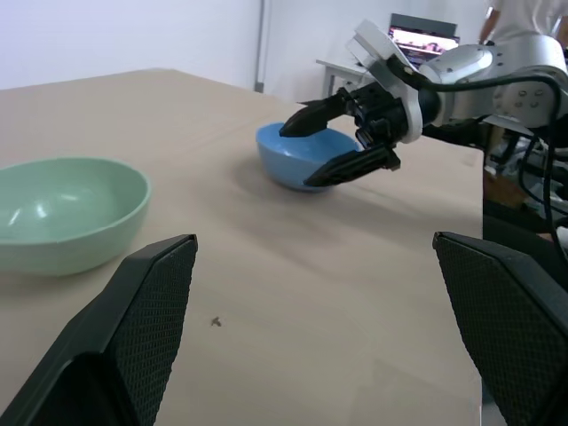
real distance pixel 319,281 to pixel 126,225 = 0.16 m
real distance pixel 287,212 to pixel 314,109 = 0.12 m
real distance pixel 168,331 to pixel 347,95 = 0.33 m
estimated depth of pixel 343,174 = 0.33 m
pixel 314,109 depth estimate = 0.38 m
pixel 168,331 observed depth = 0.08 m
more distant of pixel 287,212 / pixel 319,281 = pixel 287,212
